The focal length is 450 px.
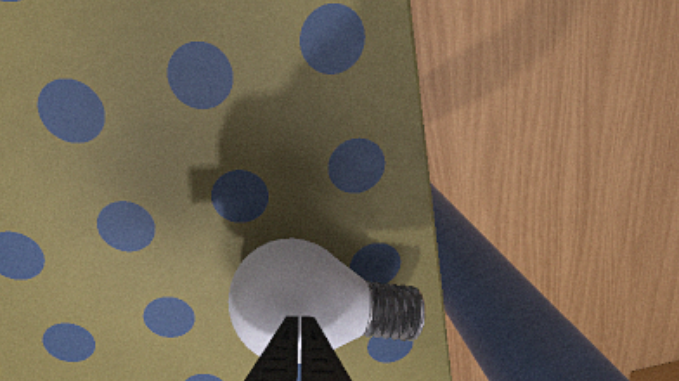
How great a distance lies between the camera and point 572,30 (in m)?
1.09

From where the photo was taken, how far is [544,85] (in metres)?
1.13

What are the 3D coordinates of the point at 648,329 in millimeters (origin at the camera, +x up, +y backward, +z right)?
(-451, -1513, 971)

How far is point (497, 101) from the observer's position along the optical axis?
1121 millimetres

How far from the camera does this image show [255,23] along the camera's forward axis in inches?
6.90

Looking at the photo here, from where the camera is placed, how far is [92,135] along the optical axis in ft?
0.58

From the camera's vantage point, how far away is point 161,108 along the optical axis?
0.18 m

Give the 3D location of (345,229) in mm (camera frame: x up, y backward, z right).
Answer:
(-19, -217, 1)

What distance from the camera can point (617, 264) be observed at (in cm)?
138.2

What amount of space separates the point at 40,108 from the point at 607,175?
135.3 centimetres

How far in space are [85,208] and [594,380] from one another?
0.36 meters

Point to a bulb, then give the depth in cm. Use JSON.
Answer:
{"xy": [317, 293], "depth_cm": 17.2}

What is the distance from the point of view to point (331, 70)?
0.19 m
